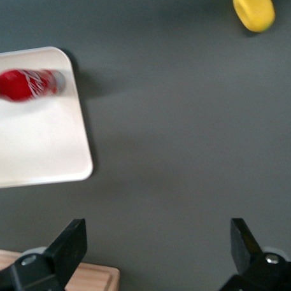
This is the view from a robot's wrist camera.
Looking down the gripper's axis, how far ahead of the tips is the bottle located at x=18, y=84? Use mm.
212 millimeters
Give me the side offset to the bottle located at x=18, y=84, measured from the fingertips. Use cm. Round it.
Left by 21 centimeters
